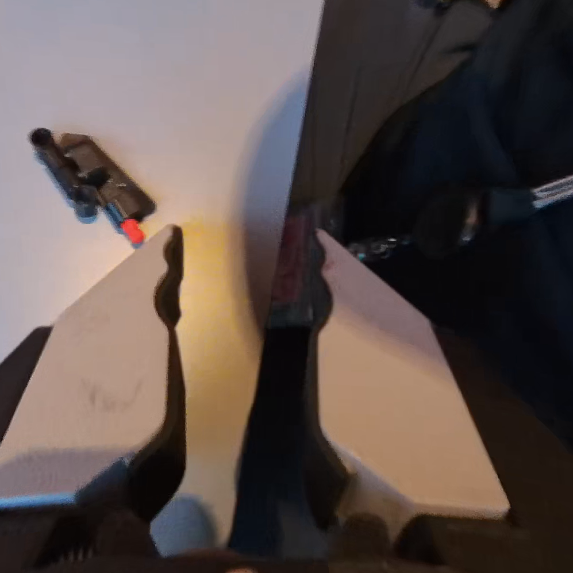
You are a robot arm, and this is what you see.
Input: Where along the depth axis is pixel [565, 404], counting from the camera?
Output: About 163 mm
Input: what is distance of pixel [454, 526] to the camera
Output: About 63 mm
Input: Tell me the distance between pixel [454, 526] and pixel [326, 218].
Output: About 196 mm
